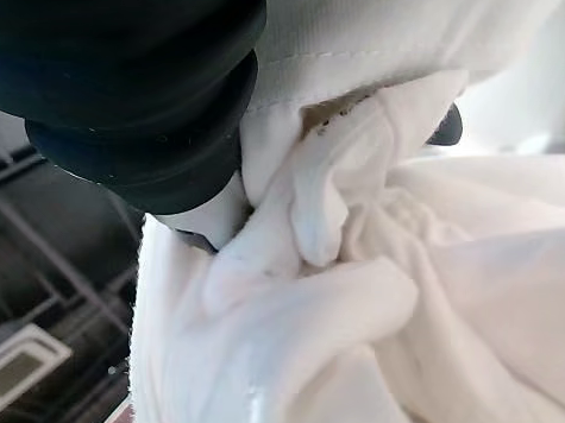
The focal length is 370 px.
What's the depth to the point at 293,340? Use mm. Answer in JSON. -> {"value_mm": 75}
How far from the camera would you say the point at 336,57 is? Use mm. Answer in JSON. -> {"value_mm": 70}
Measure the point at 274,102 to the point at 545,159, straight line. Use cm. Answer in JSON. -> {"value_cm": 10.7}
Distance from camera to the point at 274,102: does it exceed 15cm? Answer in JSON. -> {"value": false}
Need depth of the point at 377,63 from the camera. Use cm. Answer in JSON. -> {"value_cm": 7.3}
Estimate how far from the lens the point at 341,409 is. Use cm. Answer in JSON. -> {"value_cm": 7.6}
